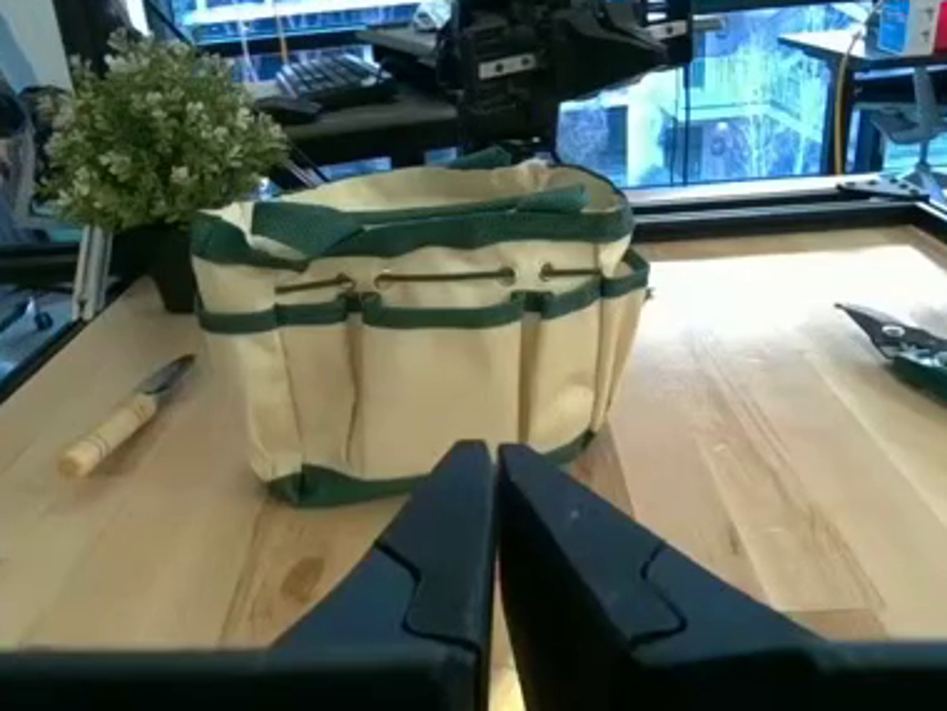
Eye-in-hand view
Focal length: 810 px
Which side of centre, right or left, is the only one the wooden handle at pixel [93, 447] is present in?
[A] left
[B] right
A
In a left-right flipped copy of this image, is the wooden handle at pixel [93, 447] to the right or left of the gripper?
[A] right
[B] left
A
